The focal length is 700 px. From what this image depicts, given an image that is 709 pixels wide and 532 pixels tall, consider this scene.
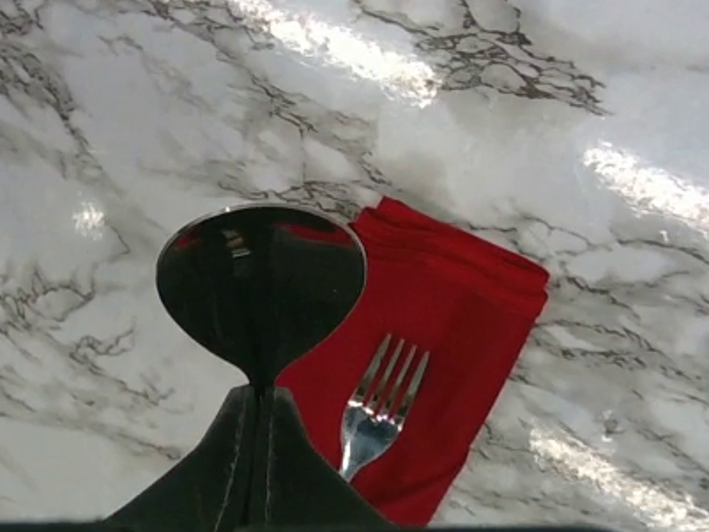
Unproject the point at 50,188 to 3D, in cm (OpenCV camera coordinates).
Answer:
(-13.2, -3.4, 29.3)

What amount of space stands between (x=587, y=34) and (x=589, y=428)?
145 mm

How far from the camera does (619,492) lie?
0.910ft

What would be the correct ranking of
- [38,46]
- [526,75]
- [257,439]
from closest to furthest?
[257,439] < [526,75] < [38,46]

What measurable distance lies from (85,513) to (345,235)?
10.33 inches

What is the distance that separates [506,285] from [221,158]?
12.1 centimetres

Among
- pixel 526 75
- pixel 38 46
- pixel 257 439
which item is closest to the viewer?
pixel 257 439

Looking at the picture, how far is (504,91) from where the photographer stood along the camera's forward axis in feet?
0.849

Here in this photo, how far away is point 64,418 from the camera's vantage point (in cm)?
31.2

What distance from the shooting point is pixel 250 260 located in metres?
0.126

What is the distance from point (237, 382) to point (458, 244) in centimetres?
11.2

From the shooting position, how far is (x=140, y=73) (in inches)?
10.95

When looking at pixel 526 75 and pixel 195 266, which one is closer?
pixel 195 266

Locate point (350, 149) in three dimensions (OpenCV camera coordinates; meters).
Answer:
(-0.002, -0.044, 0.271)

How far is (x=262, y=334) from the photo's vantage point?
0.432 feet

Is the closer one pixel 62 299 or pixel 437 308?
pixel 437 308

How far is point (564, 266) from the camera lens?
26.6 centimetres

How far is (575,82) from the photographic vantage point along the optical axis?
0.837 ft

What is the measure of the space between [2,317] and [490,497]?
0.232 meters

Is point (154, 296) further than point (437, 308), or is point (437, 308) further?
point (154, 296)

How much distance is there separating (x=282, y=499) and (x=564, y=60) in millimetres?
213

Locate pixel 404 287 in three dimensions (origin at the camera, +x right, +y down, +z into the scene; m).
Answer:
(0.018, 0.008, 0.259)

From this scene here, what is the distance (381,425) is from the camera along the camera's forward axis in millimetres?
273
